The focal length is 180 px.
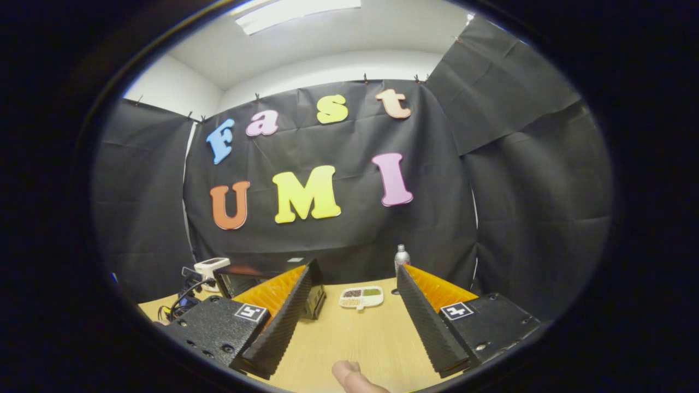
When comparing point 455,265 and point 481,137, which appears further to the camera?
point 455,265

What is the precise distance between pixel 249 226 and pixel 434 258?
1013 mm

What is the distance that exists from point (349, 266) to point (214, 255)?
899 millimetres

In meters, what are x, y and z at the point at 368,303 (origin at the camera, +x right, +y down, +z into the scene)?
(0.059, 0.389, 0.491)

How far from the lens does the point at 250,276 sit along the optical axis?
426 mm

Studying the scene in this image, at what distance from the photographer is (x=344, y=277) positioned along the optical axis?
80.6 cm

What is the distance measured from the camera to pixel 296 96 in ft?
3.139

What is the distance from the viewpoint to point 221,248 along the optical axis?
0.843 meters

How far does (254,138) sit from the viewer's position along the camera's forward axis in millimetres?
921

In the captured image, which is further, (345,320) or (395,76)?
(395,76)

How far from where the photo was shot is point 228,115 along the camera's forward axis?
92.5cm

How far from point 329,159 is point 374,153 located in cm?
24.0

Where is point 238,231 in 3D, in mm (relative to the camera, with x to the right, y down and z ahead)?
(-649, 206, 851)

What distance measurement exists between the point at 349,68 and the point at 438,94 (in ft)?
2.673

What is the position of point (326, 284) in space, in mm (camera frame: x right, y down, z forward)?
(-125, 487, 802)

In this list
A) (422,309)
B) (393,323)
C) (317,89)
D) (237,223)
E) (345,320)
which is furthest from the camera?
(317,89)

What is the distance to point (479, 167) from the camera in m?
0.684

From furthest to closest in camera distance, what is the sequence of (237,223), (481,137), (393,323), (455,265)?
(237,223)
(455,265)
(481,137)
(393,323)

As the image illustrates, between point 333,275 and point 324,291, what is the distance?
0.212 m

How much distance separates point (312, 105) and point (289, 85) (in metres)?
0.508

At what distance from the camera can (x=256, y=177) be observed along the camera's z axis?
0.888 meters

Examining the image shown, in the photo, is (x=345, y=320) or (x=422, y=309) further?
(x=345, y=320)

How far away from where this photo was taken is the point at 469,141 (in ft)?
2.315
